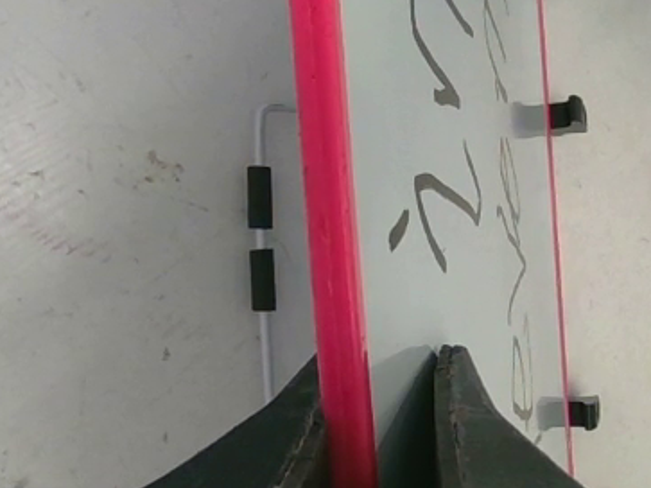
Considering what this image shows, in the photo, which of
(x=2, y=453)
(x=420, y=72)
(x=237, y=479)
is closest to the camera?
(x=237, y=479)

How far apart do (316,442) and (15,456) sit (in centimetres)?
24.0

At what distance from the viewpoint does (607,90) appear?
418mm

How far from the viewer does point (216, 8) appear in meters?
0.33

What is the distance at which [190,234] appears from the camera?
32.8 cm

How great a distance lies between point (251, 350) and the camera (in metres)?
0.34

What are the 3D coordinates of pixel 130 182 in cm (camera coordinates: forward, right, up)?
(31.9, -7.6, 2.4)

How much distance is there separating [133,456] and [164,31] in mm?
171

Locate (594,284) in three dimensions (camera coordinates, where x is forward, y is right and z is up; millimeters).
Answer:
(411, 148, -22)

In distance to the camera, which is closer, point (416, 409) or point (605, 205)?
point (416, 409)

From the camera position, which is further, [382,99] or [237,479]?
[382,99]

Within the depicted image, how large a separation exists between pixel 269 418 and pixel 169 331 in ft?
0.74

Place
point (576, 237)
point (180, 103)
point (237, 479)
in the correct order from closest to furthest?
point (237, 479) < point (180, 103) < point (576, 237)

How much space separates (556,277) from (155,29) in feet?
0.75

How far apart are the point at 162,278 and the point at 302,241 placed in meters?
0.06

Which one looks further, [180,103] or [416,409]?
[180,103]

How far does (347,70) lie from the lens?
0.10 metres

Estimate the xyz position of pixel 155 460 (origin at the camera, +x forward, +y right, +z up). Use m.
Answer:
(0.319, -0.067, -0.087)

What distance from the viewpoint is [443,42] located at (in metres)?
0.17

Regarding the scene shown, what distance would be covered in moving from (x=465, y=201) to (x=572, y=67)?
26.6cm

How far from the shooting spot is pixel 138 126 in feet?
1.05

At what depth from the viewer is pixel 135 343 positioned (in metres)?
0.32

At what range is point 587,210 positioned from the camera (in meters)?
0.41
